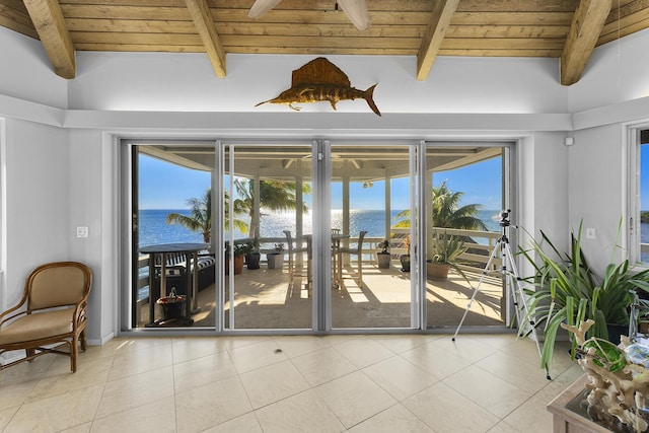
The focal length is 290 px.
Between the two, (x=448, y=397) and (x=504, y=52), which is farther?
(x=504, y=52)

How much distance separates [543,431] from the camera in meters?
1.79

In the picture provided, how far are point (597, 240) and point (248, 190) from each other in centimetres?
365

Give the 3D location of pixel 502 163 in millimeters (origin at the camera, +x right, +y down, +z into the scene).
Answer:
(2043, -605, 3301)

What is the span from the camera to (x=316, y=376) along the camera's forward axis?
2363 millimetres

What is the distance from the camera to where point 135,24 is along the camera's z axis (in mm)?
2826

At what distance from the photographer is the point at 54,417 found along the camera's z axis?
191 centimetres

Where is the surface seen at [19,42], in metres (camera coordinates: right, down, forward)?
(-2.86, -1.63, 2.70)

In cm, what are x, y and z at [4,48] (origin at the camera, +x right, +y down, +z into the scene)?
(-289, -152, 260)

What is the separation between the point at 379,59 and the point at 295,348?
10.3 ft

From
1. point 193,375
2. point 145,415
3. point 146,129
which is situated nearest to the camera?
point 145,415

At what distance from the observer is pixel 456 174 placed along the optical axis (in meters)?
3.26

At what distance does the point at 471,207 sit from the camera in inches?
129

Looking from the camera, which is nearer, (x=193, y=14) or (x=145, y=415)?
(x=145, y=415)

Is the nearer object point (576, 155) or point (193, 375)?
point (193, 375)

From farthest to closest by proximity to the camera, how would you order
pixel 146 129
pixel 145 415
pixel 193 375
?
pixel 146 129
pixel 193 375
pixel 145 415

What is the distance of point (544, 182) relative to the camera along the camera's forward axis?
10.0 feet

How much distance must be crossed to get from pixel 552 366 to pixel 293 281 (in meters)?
2.53

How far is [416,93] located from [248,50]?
1.84 m

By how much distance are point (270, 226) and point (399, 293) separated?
1650 millimetres

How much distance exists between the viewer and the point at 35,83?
2.78 meters

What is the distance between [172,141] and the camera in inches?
125

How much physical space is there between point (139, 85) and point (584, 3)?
171 inches
